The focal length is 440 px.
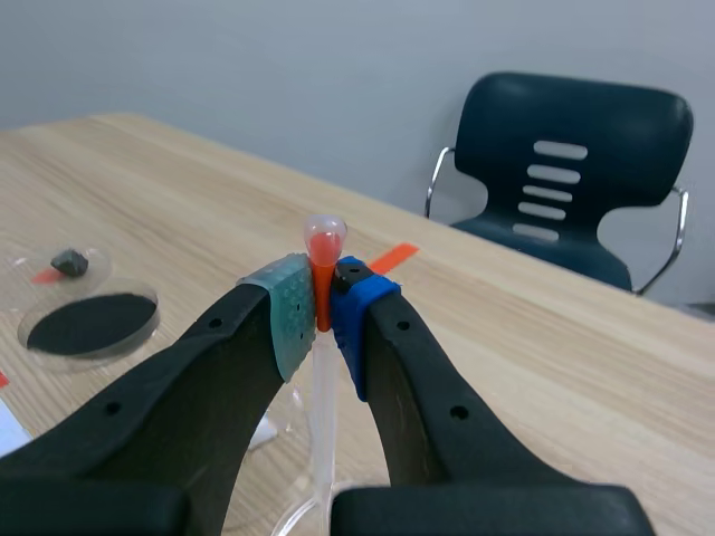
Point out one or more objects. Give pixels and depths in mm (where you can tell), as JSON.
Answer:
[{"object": "orange-red bulb", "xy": [325, 243], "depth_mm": 118}, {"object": "stem", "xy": [322, 424]}]

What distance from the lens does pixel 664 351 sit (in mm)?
330

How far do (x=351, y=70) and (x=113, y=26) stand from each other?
19.94 inches

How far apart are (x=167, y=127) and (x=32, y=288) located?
455 millimetres

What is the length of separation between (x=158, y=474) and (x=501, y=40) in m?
1.069

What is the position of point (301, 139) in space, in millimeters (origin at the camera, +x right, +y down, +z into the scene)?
(-158, -318, 1096)

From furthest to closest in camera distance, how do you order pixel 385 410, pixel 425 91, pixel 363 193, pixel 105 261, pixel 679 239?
pixel 363 193, pixel 425 91, pixel 679 239, pixel 105 261, pixel 385 410

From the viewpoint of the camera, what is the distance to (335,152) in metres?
1.119

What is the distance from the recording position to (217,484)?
82 millimetres

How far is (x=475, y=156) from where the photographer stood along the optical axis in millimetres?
1004

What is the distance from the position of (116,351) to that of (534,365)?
0.291m

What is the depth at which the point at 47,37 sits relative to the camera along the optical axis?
888 mm

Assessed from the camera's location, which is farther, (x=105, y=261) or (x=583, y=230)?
(x=583, y=230)

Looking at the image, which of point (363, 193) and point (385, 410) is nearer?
point (385, 410)

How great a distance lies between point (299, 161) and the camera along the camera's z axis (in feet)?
3.706

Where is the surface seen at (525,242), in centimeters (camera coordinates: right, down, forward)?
(39.1, -5.5, 105.7)

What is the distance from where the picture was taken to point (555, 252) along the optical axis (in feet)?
3.370

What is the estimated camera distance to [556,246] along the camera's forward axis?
1.045 m
